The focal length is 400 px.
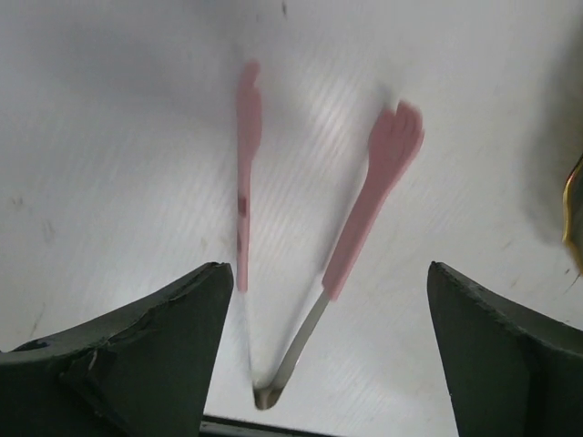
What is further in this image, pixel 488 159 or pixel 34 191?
pixel 488 159

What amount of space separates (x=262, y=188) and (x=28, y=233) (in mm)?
123

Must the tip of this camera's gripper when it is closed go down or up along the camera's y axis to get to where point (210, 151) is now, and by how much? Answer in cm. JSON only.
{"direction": "up", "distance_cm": 5.5}

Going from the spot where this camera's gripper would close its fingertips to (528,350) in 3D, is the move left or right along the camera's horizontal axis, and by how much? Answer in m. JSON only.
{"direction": "right", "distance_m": 0.031}

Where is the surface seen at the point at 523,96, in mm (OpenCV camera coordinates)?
(143, -76, 231)

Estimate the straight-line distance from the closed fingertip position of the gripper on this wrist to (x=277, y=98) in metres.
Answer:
0.103

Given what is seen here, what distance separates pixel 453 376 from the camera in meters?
0.114

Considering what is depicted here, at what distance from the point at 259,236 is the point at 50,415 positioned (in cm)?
18.3

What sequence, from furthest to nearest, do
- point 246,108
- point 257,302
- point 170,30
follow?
point 257,302 → point 246,108 → point 170,30

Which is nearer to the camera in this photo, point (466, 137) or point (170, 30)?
point (170, 30)

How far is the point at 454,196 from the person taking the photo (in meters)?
0.255

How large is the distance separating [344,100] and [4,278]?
8.17 inches

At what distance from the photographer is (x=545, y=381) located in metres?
0.063

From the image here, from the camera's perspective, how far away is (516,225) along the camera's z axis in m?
0.277

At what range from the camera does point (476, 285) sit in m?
0.110

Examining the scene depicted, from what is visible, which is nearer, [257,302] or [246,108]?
[246,108]

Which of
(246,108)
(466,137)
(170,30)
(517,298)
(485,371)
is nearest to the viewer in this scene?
(485,371)

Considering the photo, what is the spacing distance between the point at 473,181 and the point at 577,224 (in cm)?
7.6

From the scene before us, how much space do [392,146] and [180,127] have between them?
11.4 cm

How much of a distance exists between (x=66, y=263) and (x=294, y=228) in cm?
12.8

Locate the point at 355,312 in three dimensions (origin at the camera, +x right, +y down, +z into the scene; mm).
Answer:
(47, 69, 285)

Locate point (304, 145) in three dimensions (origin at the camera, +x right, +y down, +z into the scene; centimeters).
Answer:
(0.8, -4.1, 22.1)

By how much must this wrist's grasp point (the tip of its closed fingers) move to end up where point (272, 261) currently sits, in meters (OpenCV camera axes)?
(-0.025, 0.007, 0.104)

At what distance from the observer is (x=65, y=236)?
22.2 cm

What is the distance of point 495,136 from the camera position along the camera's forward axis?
0.240 meters

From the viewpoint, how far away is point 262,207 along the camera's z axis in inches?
9.21

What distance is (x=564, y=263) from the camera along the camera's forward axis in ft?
1.005
